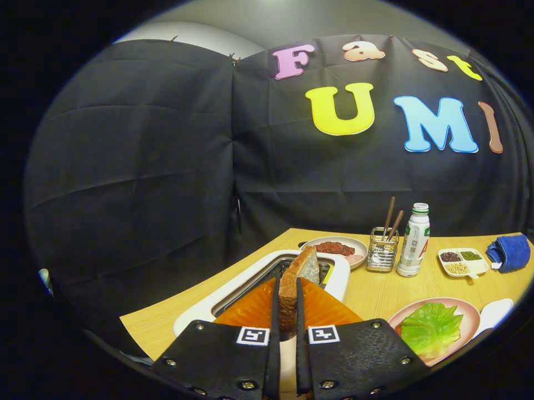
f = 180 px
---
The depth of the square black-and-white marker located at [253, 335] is 5.9 cm.
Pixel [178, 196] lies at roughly 77.5 cm from the camera.
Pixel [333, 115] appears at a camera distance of 72.5 cm.
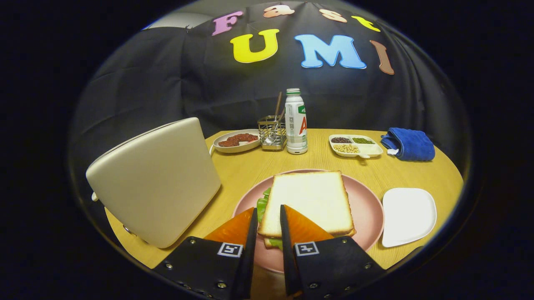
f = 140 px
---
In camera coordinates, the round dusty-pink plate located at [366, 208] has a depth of 15.4 cm.
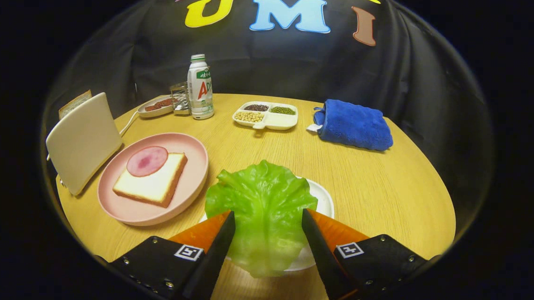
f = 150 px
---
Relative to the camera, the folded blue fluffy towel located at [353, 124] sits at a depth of 29.7 cm.
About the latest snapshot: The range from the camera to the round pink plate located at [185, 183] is 20.6 cm.
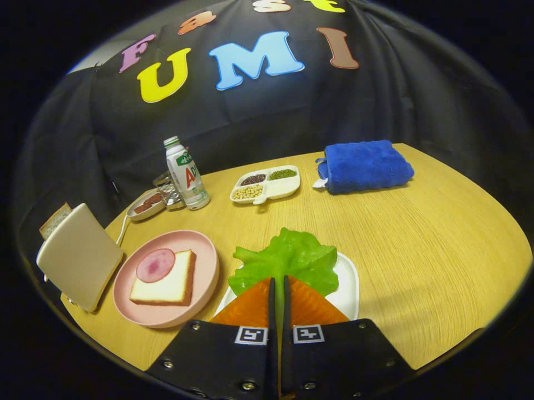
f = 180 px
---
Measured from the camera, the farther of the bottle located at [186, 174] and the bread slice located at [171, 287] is the bottle.
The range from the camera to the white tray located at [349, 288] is 14.7 cm.
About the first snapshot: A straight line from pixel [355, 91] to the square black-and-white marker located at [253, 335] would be 97.5 cm long.
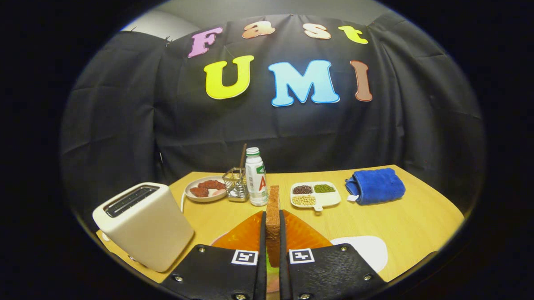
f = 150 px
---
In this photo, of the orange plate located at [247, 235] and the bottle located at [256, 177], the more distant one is the bottle.
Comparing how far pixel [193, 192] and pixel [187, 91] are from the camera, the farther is pixel [187, 91].
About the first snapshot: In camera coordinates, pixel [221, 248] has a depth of 100.1 cm.
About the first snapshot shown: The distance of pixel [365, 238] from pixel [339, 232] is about 16.4 cm.
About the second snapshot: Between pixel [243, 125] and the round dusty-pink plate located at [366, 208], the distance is 78.4 cm.
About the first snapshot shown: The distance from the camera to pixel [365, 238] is 61.2 cm.
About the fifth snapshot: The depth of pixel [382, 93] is 62.6 cm.
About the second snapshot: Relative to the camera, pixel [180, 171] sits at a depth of 17.1 cm.
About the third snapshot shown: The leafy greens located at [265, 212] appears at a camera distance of 13.7 cm.
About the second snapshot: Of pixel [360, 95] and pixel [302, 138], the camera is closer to pixel [302, 138].
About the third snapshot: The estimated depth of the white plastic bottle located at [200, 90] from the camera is 34.8 cm.
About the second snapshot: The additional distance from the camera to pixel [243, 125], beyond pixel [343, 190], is 64.0 cm.
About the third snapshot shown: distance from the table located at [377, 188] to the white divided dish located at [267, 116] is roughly 32.6 cm
